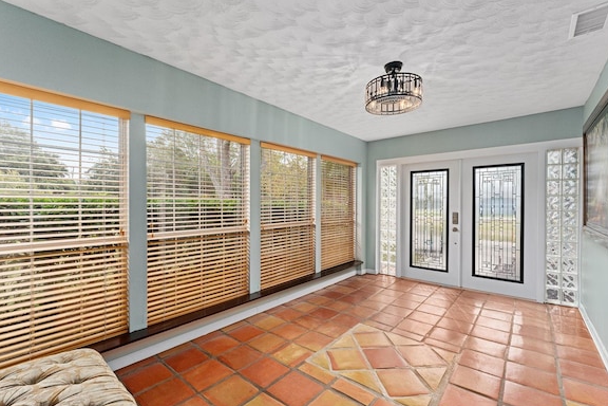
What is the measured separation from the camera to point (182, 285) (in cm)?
274

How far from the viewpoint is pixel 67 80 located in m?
2.02

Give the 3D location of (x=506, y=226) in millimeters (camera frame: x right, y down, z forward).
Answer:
(2854, 335, 4115)

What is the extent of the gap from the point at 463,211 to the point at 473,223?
21cm

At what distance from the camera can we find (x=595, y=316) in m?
2.79

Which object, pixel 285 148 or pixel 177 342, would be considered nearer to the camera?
pixel 177 342

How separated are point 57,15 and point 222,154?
1.60m

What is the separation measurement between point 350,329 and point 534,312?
2331mm

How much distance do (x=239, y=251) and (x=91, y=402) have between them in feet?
6.52

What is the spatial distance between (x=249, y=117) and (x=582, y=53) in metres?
3.01

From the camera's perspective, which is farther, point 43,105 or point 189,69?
point 189,69

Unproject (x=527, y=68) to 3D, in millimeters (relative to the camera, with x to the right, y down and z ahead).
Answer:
(1983, -1196, 2591)

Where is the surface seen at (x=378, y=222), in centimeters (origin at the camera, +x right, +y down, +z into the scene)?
(135, 36, 528)

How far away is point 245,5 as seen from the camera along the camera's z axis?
1779 mm

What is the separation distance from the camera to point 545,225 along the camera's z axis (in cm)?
380

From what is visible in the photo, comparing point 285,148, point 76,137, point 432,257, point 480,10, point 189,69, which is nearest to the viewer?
point 480,10

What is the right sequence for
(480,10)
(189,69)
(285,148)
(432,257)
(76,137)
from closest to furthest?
(480,10), (76,137), (189,69), (285,148), (432,257)

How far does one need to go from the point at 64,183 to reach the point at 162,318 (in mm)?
1372

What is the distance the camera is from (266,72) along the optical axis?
2.68 meters

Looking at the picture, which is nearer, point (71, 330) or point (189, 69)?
point (71, 330)

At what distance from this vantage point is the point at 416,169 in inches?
194

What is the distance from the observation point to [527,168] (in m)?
3.96

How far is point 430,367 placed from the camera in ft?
7.70
